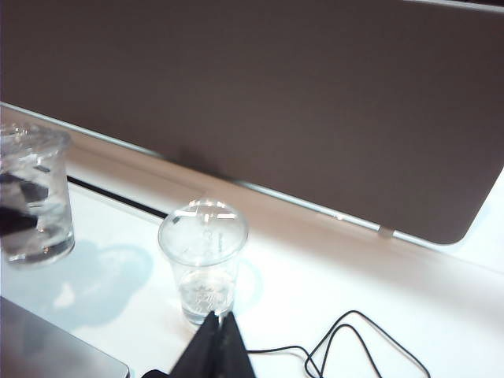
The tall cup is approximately 80 mm in width.
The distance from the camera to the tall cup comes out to 362 mm.
